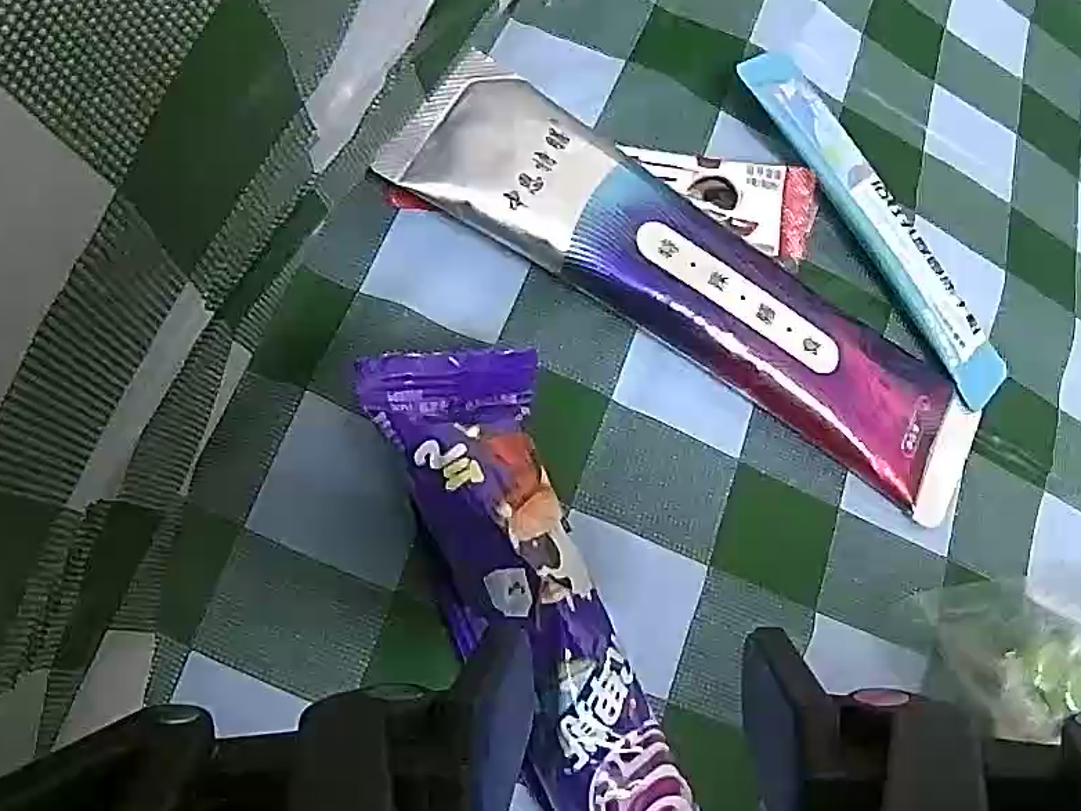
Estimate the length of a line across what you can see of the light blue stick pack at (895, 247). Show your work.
True span ≈ 11.1 cm
Opposite edges: (763, 56), (996, 392)
Span in the image = √((996 − 763)² + (392 − 56)²) = 409 px
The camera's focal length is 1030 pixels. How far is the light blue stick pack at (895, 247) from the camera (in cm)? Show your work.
Distance = focal length × true span / span in the image = 1030 × 11.1 / 409 = 28.0 cm
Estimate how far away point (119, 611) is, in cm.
15.5
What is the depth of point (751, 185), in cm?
25.6
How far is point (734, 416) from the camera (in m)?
0.24
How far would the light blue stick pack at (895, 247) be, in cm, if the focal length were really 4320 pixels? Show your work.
Distance = focal length × true span / span in the image = 4320 × 11.1 / 409 = 117.2 cm
